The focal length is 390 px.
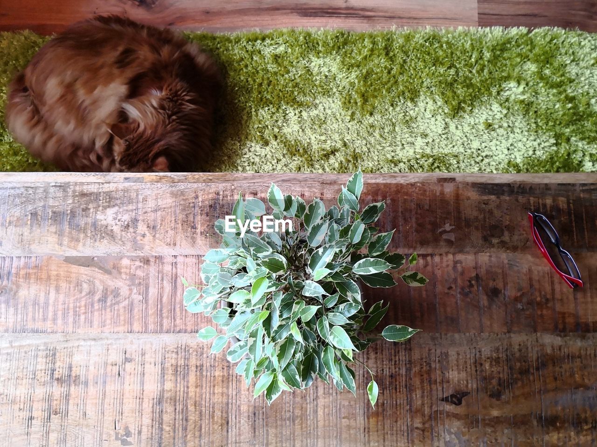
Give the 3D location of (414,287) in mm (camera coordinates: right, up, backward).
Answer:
(266, -147, -894)

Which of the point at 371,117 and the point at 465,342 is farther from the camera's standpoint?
the point at 371,117

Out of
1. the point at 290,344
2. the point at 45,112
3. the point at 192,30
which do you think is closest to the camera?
the point at 290,344

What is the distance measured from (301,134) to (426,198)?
57 cm

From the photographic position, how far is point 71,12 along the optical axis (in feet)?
4.91

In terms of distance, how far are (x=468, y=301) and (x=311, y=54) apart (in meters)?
0.98

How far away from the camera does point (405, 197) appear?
93 centimetres

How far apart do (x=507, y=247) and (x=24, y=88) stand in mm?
1476

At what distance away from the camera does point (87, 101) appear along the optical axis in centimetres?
116

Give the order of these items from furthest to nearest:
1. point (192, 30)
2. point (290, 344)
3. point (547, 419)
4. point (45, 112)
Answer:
point (192, 30) → point (45, 112) → point (547, 419) → point (290, 344)

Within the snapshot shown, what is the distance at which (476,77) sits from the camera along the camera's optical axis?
53.7 inches

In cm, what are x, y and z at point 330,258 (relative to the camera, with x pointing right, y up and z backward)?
(5, -5, -55)

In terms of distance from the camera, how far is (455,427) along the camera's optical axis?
84cm

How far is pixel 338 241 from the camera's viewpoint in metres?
0.61

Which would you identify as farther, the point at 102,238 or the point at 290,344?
the point at 102,238

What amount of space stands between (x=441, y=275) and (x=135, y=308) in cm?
70

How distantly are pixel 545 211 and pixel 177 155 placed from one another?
1.02m

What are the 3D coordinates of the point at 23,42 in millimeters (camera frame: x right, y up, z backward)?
(-998, 658, -1413)

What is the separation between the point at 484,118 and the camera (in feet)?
4.42

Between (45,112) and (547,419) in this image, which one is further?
(45,112)

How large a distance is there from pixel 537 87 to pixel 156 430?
156cm

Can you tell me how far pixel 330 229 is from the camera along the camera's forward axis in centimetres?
61

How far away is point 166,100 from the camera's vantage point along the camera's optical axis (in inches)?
46.3
